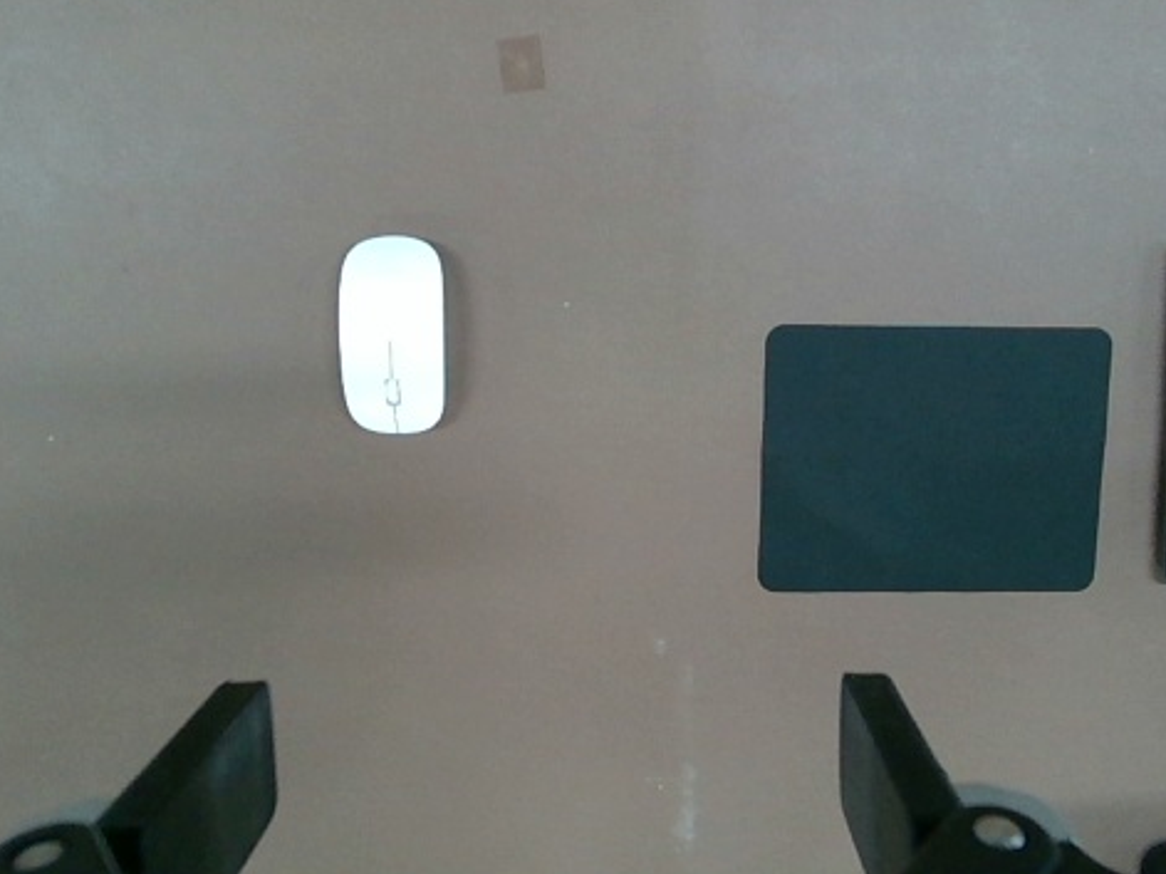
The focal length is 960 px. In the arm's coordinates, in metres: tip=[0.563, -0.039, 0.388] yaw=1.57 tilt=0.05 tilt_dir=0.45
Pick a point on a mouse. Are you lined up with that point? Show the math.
Mouse: at (392, 278)
Spot straight below the gripper: (588, 348)
Offset right in the image ≈ -0.107 m
Offset up in the image ≈ 0.044 m
Image right, in the arm's axes = (cos(yaw), sin(yaw)) = (cos(1.57), sin(1.57)) = (0.001, 1.000)
Image up, in the arm's axes = (-sin(yaw), cos(yaw)) = (-1.000, 0.001)
Move = offset right × image right + offset up × image up = -0.107 × (0.001, 1.000) + 0.044 × (-1.000, 0.001) = (-0.044, -0.107) m
Target = tip + move = (0.563, -0.039) + (-0.044, -0.107) = (0.519, -0.146) m
Distance to move = √((-0.044)² + (-0.107)²) = 0.116 m
Lined up (within 0.02 m)? 0.116 ≥ 0.02, so no
